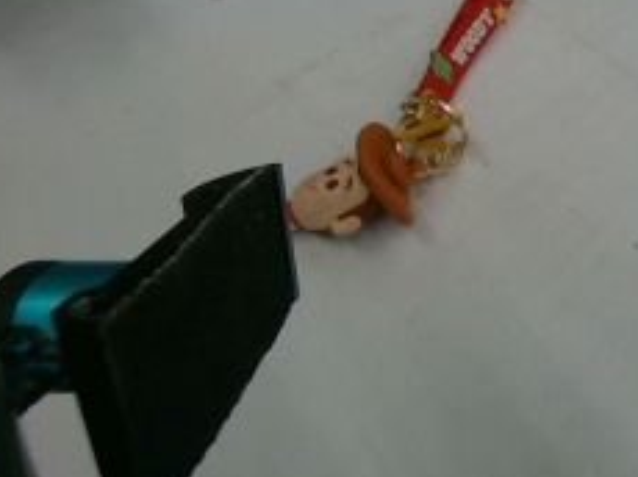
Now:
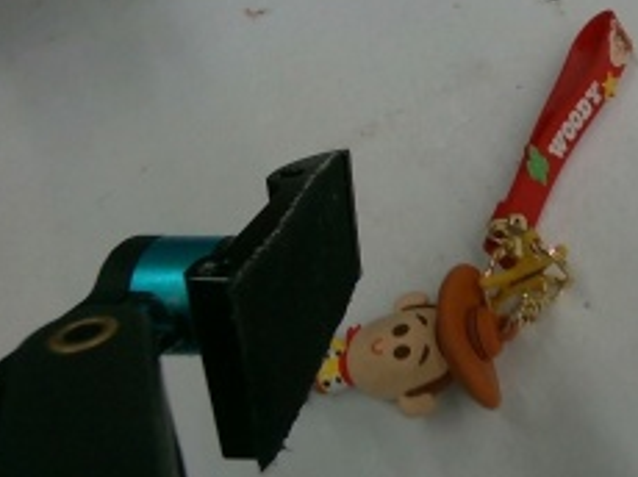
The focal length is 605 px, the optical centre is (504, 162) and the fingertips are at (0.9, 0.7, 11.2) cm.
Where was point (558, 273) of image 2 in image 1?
[458, 135]
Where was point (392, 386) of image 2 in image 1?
[326, 213]
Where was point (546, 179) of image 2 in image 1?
[450, 78]
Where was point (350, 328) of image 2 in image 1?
[295, 188]
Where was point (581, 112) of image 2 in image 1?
[477, 30]
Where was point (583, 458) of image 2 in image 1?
[481, 261]
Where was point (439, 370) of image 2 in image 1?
[362, 195]
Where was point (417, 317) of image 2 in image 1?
[344, 161]
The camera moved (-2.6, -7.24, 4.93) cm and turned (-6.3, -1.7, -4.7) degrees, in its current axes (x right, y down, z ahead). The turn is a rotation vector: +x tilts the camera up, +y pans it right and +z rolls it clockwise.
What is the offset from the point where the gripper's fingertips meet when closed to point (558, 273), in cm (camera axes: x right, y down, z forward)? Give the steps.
In image 1: (458, 135)
Lens distortion: small
Without the rotation = (458, 135) rotated by (6.3, 1.7, 4.7) degrees = (481, 65)
Disparity in y = 65 - 273 = -208 px
Pixels from centre = 65 - 162 = -97 px
Depth = (focal length × move down - pixels from centre × move ahead) / disparity = (605 × (-7.24) - (-97) × 4.93) / (-208) = (-4380.2 - (-478.21)) / (-208) = -3901.99 / (-208) = 18.8 cm
Right of the camera = (x - centre x) × depth / focal length = (558 - 504) × 18.8 / 605 = 1.7 cm
Down from the camera = (y - centre y) × depth / focal length = (273 - 162) × 18.8 / 605 = 3.4 cm
Offset = (right, down, depth) - fingertips = (1.7, 3.4, 18.8) - (0.9, 0.7, 11.2) = (0.8, 2.7, 7.6) cm
Would the fingertips close on that exact spot? no
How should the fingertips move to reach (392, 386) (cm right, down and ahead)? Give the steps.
In image 1: (326, 213)
Lens distortion: small
Without the rotation = (326, 213) rotated by (6.3, 1.7, 4.7) degrees = (345, 132)
Disparity in y = 132 - 386 = -254 px
Pixels from centre = 132 - 162 = -30 px
Depth = (focal length × move down - pixels from centre × move ahead) / disparity = (605 × (-7.24) - (-30) × 4.93) / (-254) = (-4380.2 - (-147.9)) / (-254) = -4232.3 / (-254) = 16.7 cm
Right of the camera = (x - centre x) × depth / focal length = (392 - 504) × 16.7 / 605 = -3.1 cm
Down from the camera = (y - centre y) × depth / focal length = (386 - 162) × 16.7 / 605 = 6.2 cm
Offset = (right, down, depth) - fingertips = (-3.1, 6.2, 16.7) - (0.9, 0.7, 11.2) = (-4.0, 5.5, 5.5) cm
Would the fingertips close on that exact spot? no
